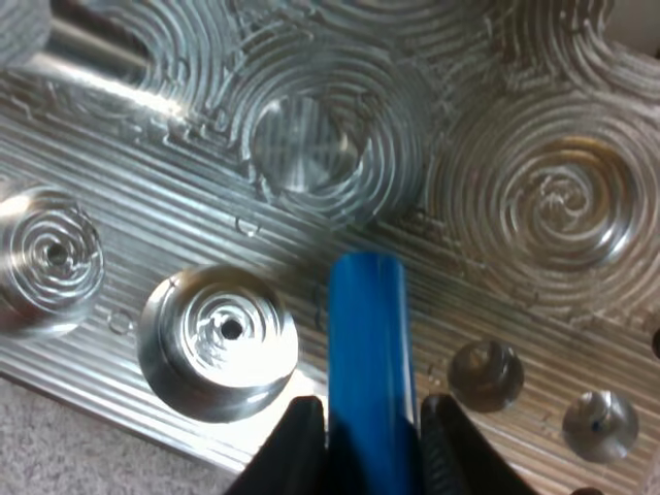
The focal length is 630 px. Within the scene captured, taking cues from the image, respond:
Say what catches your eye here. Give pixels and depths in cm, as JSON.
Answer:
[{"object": "blue cylinder", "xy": [367, 340], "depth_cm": 10.8}]

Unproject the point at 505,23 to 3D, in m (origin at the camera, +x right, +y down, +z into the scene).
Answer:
(0.038, -0.053, 0.144)

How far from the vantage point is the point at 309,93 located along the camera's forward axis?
0.15m

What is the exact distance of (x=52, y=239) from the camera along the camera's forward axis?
0.515 ft

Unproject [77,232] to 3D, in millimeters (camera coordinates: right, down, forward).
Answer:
(-64, -6, 156)

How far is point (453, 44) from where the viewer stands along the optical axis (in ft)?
0.47

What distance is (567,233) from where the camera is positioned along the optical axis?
15.0cm

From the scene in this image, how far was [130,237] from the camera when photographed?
0.15 meters

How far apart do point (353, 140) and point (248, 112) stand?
0.085 ft

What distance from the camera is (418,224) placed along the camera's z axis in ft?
0.49

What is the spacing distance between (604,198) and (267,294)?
0.275ft

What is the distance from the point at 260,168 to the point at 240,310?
36mm

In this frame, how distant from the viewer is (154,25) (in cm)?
14.7

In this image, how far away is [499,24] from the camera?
0.14 m

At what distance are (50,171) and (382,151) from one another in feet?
0.27
